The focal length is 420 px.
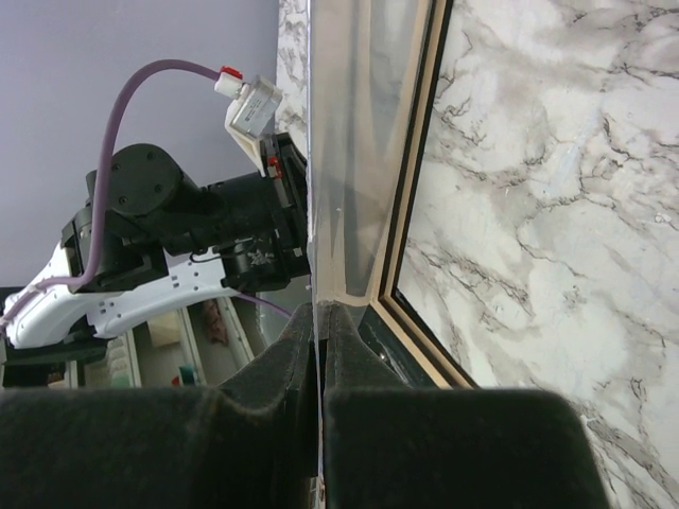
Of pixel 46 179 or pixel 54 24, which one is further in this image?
pixel 46 179

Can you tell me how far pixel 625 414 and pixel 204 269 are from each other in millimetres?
461

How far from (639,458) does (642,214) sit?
150mm

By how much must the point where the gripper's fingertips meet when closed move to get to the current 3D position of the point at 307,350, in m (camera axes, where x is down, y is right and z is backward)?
(0.002, -0.002, 0.052)

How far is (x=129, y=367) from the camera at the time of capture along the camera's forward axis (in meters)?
2.407

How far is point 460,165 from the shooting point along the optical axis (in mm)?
337

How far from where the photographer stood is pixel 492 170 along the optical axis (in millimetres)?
308

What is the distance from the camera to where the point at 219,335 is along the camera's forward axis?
291.7 cm

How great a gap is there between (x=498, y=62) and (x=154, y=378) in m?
2.759

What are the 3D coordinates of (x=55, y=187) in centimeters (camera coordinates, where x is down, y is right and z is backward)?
(-11.2, -46.1, -66.3)

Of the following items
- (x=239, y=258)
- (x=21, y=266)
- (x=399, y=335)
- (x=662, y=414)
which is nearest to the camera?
(x=662, y=414)

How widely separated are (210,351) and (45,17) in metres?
2.491

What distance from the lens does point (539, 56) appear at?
257 millimetres

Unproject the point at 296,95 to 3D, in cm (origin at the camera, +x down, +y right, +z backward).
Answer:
(-23.6, -6.7, -60.9)

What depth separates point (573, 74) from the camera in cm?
24.0

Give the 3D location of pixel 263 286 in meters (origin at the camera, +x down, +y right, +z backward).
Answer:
(0.040, -0.104, -0.553)

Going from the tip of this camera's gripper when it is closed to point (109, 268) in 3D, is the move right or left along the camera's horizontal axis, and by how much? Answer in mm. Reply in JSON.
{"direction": "left", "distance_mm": 197}

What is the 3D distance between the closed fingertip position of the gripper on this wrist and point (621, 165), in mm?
191

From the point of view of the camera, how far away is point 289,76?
2.032ft

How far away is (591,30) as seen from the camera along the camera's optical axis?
0.742 feet

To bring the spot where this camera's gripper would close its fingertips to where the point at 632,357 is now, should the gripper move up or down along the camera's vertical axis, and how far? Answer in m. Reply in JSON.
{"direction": "down", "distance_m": 0.040}

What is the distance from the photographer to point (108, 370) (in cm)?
247.6

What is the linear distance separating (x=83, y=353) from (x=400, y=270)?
430mm

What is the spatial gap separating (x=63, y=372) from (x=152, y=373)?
1.558 feet

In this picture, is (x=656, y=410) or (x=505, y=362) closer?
(x=656, y=410)

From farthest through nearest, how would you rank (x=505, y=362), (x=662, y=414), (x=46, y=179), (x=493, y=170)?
(x=46, y=179)
(x=505, y=362)
(x=493, y=170)
(x=662, y=414)

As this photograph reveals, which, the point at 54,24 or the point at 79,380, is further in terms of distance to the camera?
the point at 79,380
